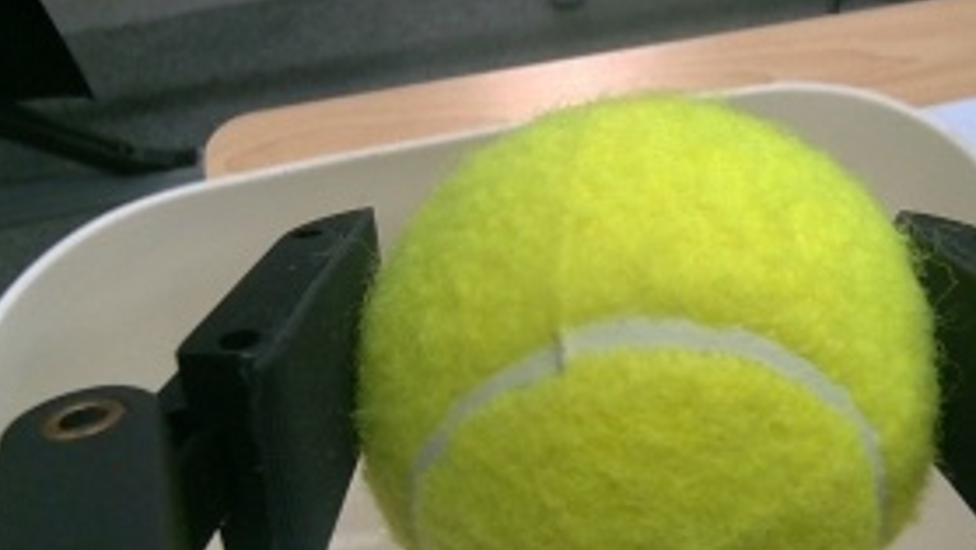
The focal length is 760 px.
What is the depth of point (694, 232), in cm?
7.5
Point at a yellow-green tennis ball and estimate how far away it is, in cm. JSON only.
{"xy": [648, 373], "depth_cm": 7.2}
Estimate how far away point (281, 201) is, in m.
0.145
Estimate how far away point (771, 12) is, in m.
1.493
